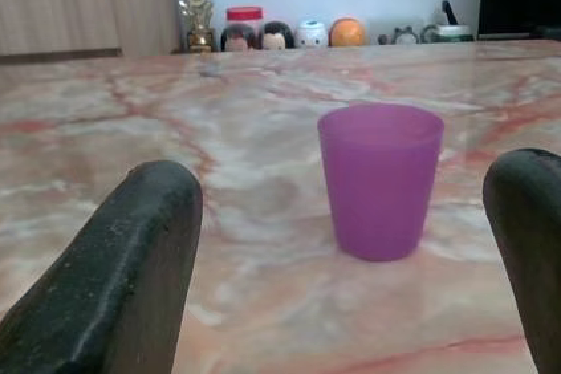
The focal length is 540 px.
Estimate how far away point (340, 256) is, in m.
0.335
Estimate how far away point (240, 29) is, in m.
1.434
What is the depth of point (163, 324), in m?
0.080
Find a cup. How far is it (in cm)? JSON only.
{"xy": [381, 181], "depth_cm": 29.4}
